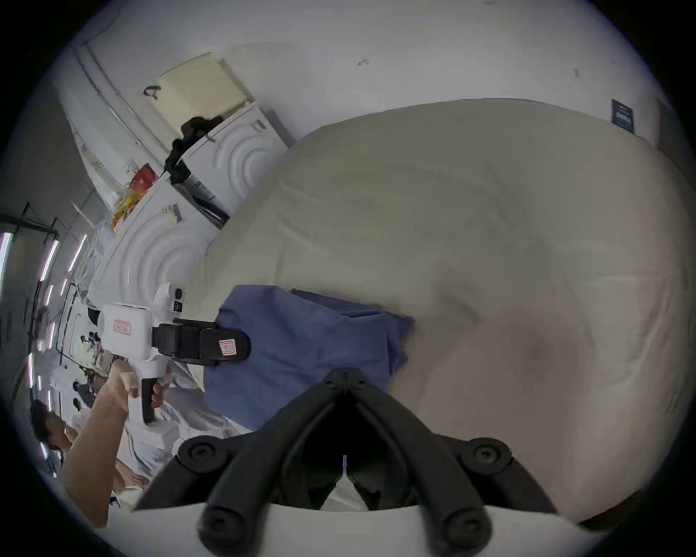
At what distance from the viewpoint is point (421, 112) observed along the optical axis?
0.541 meters

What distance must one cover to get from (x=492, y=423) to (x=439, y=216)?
0.260m

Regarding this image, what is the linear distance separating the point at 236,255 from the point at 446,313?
0.488 m

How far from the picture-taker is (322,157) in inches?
22.97

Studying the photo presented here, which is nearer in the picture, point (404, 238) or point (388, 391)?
point (388, 391)

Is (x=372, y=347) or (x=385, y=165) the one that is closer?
(x=372, y=347)

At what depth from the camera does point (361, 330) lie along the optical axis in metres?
0.186

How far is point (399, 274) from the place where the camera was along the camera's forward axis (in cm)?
24.8

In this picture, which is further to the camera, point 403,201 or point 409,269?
point 403,201

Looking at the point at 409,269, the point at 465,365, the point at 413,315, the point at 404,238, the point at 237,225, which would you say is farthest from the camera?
the point at 237,225

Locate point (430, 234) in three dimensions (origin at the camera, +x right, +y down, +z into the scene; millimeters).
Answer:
(109, -59, 257)

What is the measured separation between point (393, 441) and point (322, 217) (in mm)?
382

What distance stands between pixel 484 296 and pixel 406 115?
0.716m

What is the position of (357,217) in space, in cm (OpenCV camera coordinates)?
(1.5, -10.3, 33.8)

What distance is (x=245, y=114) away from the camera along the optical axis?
0.742 m

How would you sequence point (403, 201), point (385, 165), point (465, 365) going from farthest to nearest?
point (385, 165)
point (403, 201)
point (465, 365)

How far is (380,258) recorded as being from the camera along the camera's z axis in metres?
0.274

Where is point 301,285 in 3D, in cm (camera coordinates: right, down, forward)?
(-7.2, 1.0, 31.5)

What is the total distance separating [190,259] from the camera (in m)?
0.664

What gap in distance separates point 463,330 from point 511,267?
95mm

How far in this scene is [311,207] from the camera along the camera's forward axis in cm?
42.5

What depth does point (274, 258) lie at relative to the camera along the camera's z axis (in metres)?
0.386

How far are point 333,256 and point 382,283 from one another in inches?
3.88
